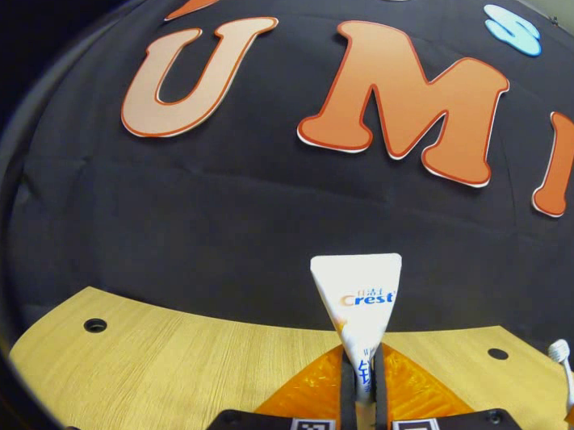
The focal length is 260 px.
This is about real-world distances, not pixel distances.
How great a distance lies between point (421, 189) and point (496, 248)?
0.825 ft

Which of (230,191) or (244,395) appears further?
(230,191)

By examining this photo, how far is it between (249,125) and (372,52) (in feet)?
0.895

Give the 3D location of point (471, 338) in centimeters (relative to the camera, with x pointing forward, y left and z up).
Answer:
(43.3, -42.7, -33.8)

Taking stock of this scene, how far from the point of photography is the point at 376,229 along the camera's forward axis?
0.438 m

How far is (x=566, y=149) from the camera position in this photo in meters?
0.349

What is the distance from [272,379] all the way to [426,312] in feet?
1.206

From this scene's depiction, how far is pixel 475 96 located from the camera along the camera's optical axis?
36.9cm

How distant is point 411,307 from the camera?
1.522ft

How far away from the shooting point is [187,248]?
1.570 feet

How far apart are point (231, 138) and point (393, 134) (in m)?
0.280

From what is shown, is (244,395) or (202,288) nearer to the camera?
(244,395)

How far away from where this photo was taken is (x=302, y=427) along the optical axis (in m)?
0.056

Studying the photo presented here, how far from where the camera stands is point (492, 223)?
1.352ft

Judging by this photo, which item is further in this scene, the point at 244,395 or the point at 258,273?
the point at 258,273

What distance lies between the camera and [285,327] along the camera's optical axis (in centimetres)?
49.4

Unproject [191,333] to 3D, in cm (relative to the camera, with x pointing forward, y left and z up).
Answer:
(43.6, 20.5, -24.6)

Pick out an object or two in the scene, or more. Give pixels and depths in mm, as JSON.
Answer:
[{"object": "bench", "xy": [170, 361], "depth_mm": 342}]
